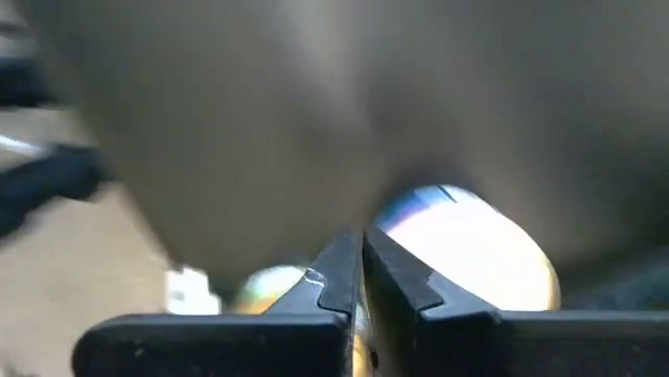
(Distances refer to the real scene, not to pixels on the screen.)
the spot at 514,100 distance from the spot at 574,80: 3 cm.
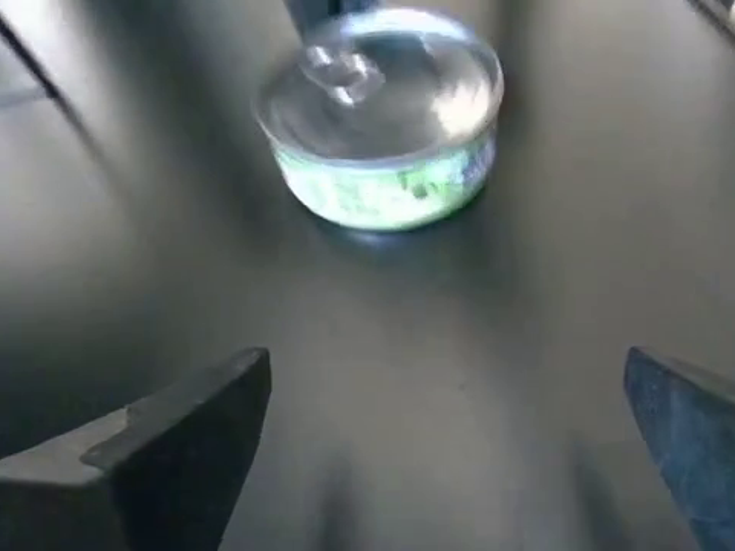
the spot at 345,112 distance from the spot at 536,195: 7 cm.
